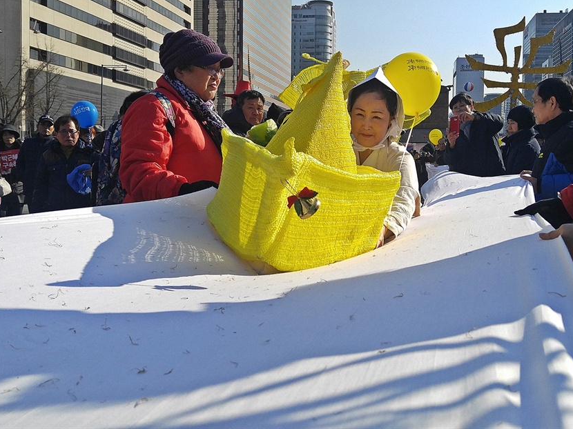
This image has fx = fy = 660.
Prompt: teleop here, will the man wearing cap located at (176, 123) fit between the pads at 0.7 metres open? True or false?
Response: True.

